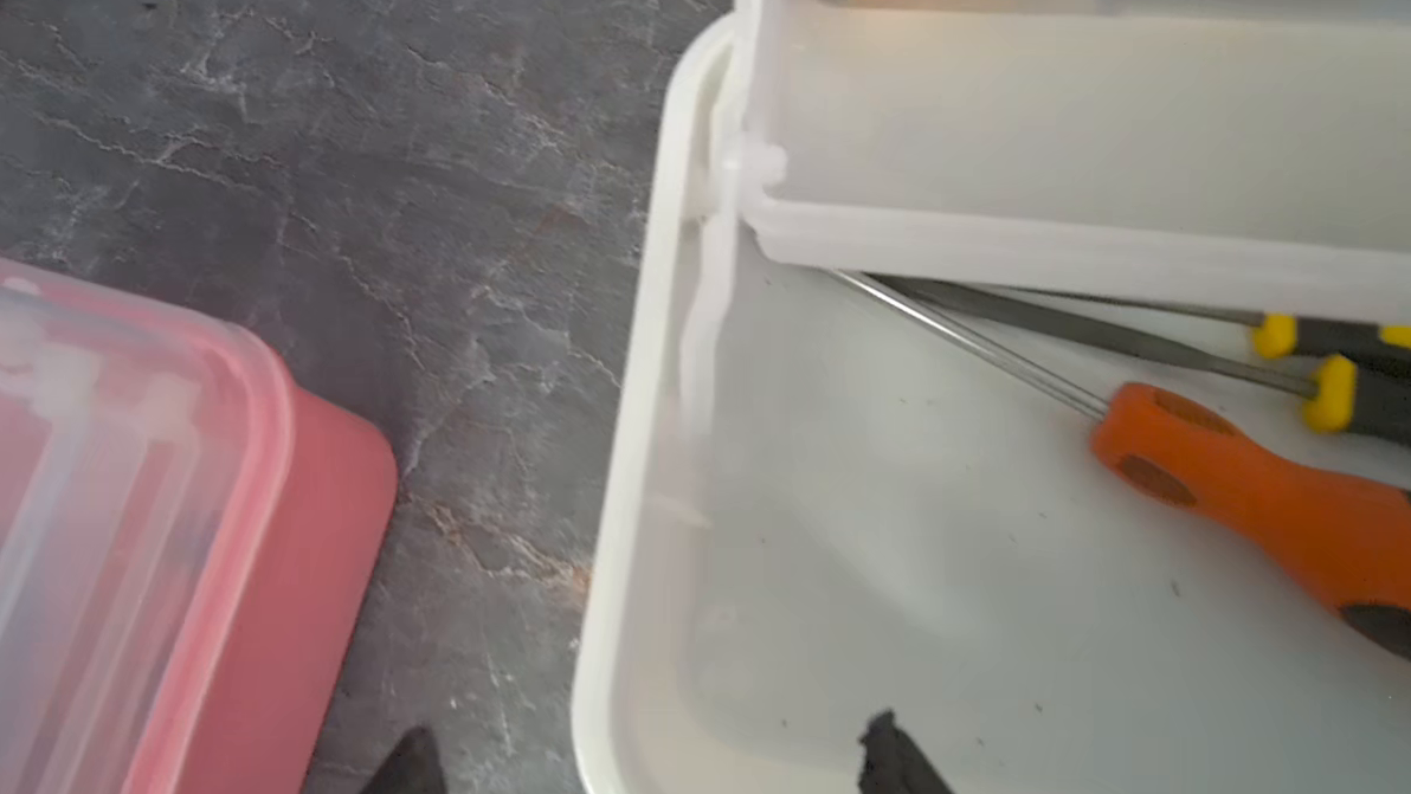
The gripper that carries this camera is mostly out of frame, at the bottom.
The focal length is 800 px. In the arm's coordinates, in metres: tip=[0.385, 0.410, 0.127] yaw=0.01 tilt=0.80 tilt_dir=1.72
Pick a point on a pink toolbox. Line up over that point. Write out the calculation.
Pink toolbox: at (266, 523)
Going straight down, the gripper lands at: (705, 704)
Error right in the image ≈ -0.079 m
Error up in the image ≈ 0.034 m
Image right, in the arm's axes = (cos(yaw), sin(yaw)) = (cos(0.01), sin(0.01)) = (1.000, 0.010)
Image up, in the arm's axes = (-sin(yaw), cos(yaw)) = (-0.010, 1.000)
Move = error right × image right + error up × image up = -0.079 × (1.000, 0.010) + 0.034 × (-0.010, 1.000) = (-0.079, 0.033) m
Goal = tip + move = (0.385, 0.410) + (-0.079, 0.033) = (0.306, 0.443) m
Distance to move = √((-0.079)² + 0.033²) = 0.086 m
Lined up already (within 0.02 m)? 0.086 ≥ 0.02, so no
